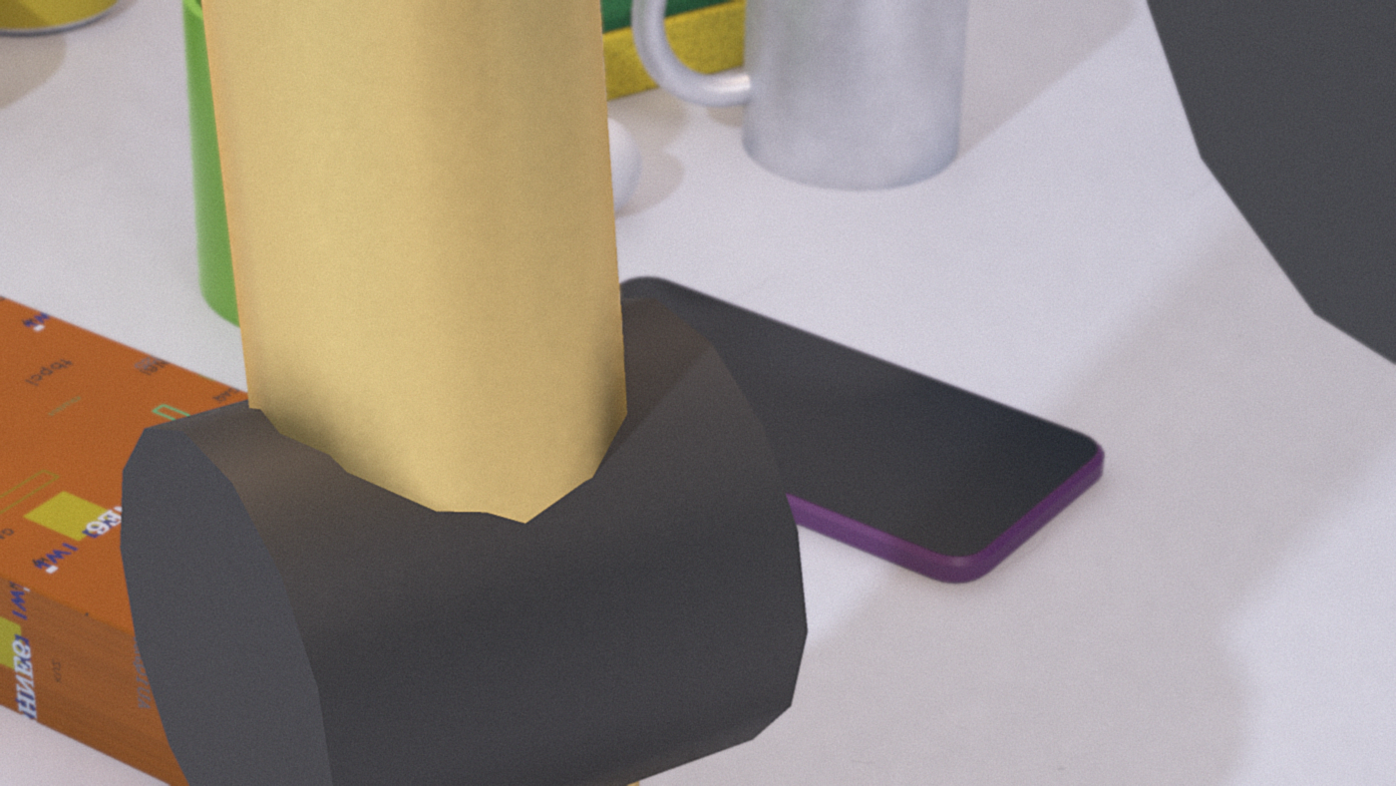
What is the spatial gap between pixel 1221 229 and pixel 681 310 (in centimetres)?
18.0

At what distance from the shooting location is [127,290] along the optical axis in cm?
96.9

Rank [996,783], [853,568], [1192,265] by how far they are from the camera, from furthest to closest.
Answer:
[1192,265] > [853,568] > [996,783]

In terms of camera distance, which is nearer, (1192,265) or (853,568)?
(853,568)

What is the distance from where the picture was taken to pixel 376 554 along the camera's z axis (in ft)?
1.842

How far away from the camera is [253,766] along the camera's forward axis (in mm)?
590

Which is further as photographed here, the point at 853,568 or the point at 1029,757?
the point at 853,568

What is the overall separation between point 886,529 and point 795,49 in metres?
0.215

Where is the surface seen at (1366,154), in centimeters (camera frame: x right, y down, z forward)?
(6.0, -2.1, 29.8)

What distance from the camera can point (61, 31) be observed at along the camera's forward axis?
111.7cm

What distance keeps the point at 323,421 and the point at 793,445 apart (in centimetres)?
33.2

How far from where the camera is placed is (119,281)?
3.194ft

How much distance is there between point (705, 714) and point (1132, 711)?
22.5 cm

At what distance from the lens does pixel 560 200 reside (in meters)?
0.559

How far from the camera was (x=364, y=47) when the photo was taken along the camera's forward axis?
537mm

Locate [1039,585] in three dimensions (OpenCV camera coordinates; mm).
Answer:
(87, 49, 848)

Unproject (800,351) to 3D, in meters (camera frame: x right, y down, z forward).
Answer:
(0.029, -0.012, 0.931)

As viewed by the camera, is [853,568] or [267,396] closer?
[267,396]

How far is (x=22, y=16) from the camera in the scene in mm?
1108

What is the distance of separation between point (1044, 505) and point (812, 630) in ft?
0.258

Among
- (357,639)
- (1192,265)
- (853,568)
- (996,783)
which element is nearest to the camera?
(357,639)

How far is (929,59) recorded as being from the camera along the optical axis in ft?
3.343
